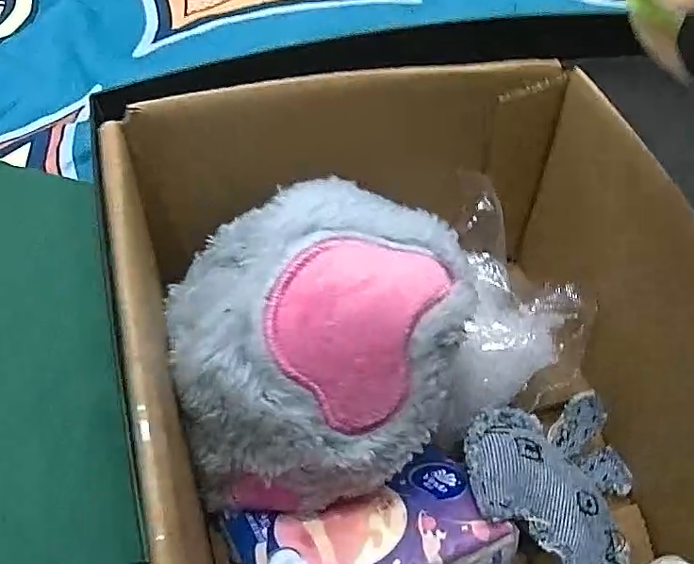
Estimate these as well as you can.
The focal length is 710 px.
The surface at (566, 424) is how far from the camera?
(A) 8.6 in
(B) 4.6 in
(A)
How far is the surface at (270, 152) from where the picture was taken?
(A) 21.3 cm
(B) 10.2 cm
(A)
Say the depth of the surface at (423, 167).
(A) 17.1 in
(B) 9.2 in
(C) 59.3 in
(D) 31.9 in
(B)
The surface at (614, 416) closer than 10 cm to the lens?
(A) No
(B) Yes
(A)
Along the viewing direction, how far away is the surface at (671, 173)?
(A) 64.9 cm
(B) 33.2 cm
(B)
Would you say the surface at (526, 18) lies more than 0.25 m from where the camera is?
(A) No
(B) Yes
(B)
